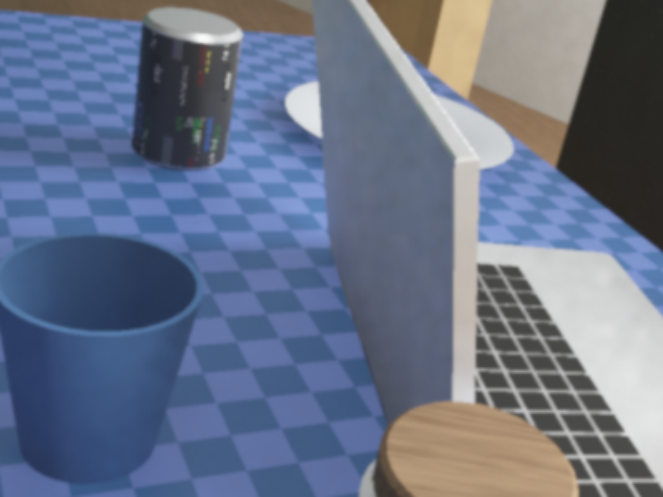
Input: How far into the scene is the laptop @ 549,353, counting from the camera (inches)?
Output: 22.9
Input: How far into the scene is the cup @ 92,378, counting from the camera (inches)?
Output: 15.9
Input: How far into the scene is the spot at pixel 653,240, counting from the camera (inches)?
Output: 48.7
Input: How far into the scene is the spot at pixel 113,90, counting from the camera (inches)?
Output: 34.7
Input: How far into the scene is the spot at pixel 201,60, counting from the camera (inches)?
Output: 28.0
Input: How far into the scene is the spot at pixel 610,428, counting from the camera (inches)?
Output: 20.5
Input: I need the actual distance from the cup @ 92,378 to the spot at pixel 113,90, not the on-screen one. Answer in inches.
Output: 20.8
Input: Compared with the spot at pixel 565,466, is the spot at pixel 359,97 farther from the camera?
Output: Yes.
